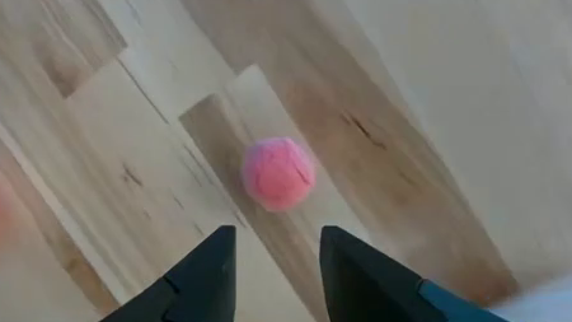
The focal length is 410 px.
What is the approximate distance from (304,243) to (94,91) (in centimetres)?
12.5

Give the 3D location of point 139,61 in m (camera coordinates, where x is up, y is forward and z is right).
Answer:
(0.046, 0.187, -0.068)

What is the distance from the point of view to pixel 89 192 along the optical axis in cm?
20.3

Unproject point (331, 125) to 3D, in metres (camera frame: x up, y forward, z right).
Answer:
(0.015, 0.184, 0.019)

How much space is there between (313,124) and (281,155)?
0.022 metres

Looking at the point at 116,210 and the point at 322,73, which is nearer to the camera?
the point at 322,73

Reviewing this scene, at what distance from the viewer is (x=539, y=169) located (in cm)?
17.9

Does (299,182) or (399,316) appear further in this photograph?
(299,182)

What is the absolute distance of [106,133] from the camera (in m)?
0.196

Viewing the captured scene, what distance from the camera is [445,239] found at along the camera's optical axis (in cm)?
18.8

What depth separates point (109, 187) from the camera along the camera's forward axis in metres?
0.201

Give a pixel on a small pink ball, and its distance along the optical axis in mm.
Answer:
(276, 172), 174 mm

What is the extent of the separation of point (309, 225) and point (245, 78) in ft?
0.242

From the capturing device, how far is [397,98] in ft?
0.588

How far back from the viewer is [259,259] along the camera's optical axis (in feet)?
0.655

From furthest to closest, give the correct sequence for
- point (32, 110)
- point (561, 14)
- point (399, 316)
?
point (32, 110) > point (561, 14) > point (399, 316)

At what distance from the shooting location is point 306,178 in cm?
17.8
